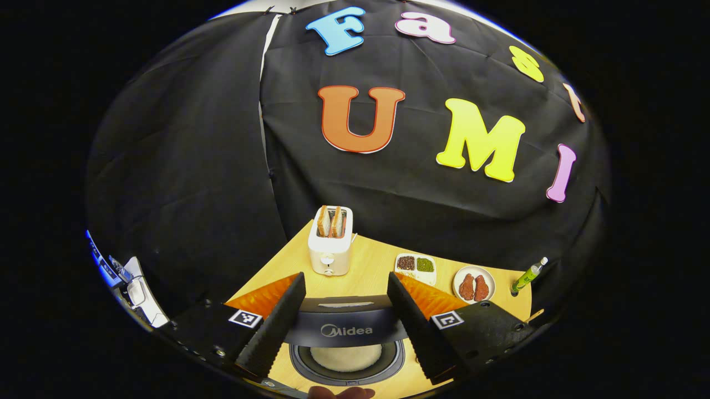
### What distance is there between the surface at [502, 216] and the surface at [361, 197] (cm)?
Around 60.8 cm, point to point.

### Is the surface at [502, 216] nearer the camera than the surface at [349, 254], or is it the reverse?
The surface at [349, 254] is nearer.

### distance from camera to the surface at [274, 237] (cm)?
The camera is 93.6 cm from the surface at [274, 237].

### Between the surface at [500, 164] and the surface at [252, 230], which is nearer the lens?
It's the surface at [500, 164].

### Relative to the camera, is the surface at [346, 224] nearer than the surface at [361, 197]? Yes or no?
yes

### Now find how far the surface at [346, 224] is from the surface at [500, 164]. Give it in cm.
Straight line: 59.2 cm.

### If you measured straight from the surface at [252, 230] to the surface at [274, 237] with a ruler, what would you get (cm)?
They're about 17.6 cm apart.

